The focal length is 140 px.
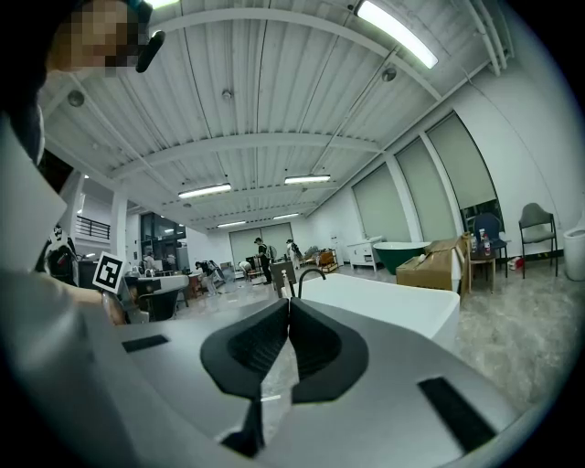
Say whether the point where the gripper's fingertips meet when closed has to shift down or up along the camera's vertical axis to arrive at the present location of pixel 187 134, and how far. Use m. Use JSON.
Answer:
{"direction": "up", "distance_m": 1.529}

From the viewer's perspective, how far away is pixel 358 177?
378.5 centimetres

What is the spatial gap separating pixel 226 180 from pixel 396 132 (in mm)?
4018

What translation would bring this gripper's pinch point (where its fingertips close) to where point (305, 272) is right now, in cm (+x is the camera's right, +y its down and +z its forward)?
(11.8, 27.3, 94.1)

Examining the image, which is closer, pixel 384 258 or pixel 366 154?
pixel 384 258

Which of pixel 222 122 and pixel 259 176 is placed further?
pixel 259 176

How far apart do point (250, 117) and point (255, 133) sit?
334 mm

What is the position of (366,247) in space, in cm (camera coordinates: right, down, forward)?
(194.4, 42.2, 333.3)

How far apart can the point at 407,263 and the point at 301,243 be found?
438.7 cm

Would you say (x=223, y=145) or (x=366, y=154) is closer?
(x=223, y=145)

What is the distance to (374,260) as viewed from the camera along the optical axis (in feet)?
10.250

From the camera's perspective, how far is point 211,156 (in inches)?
86.31

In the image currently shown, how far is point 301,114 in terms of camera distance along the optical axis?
1.771m

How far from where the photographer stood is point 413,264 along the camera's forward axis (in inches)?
57.17

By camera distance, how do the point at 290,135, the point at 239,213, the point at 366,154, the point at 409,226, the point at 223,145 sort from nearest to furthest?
the point at 223,145 < the point at 290,135 < the point at 409,226 < the point at 366,154 < the point at 239,213

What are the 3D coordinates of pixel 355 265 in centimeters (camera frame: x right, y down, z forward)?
(209.1, 113.5, 423.7)

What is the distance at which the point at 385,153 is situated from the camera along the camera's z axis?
8.965ft

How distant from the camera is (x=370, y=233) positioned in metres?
3.821

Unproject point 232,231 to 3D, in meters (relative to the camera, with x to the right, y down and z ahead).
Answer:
(-2.568, 0.027, 5.746)

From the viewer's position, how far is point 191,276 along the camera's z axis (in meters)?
3.890

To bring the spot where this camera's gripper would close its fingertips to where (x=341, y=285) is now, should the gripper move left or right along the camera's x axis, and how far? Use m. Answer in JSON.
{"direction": "right", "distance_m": 0.492}

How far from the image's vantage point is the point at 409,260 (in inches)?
65.25

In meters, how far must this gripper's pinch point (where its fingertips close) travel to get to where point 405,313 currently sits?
0.800

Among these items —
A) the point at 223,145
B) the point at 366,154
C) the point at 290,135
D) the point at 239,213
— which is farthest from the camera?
the point at 239,213

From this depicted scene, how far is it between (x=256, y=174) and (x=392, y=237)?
379.3 centimetres

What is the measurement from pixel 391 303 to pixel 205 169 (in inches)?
136.75

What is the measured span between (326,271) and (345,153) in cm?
354.6
